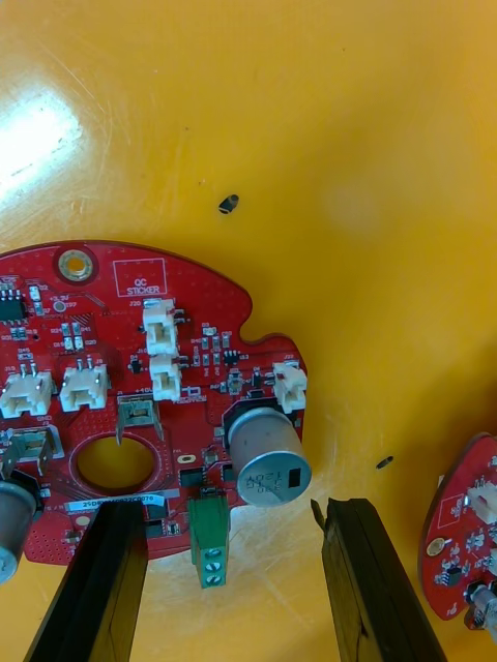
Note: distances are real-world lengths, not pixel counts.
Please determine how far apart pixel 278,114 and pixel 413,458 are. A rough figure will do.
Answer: 4 in.
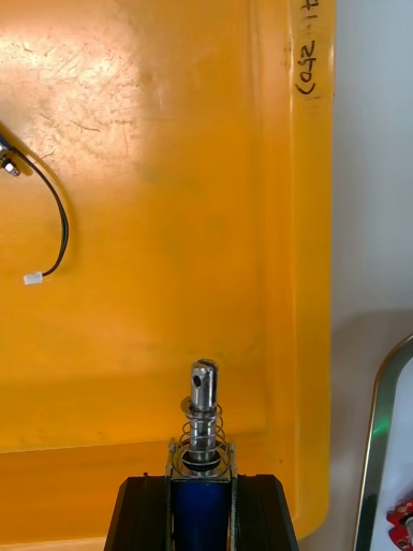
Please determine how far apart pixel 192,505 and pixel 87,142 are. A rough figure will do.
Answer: 7 in.
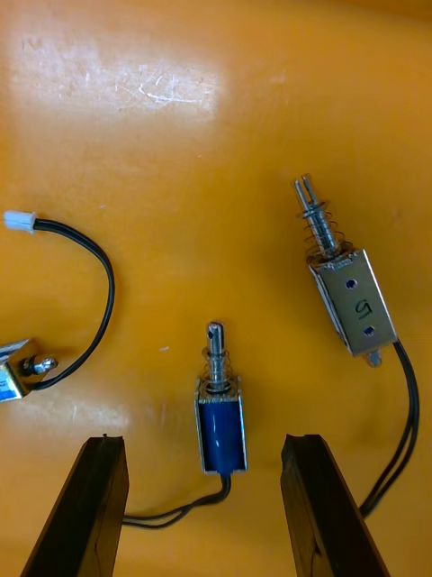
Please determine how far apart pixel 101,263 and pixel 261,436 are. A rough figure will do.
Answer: 3 in.
